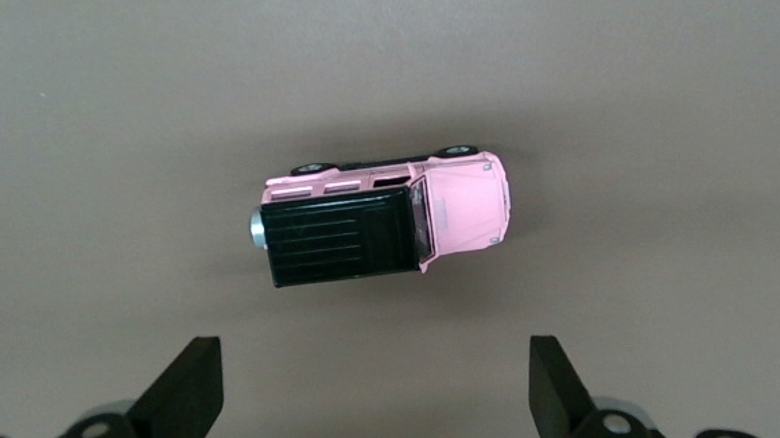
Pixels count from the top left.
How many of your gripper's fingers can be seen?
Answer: Two gripper fingers can be seen.
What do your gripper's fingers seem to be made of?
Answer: They seem to be made of hard plastic.
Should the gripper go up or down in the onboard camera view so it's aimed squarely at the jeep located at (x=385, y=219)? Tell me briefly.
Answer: Up in the wrist-cam view.
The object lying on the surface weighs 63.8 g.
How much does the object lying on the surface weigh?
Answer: It weighs 63.8 g.
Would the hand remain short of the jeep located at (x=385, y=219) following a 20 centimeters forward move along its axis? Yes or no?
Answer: no
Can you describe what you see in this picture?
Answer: A pink toy off-road car with a black roof sits on a plain grey surface, with the dark tips of my gripper at the bottom edge.
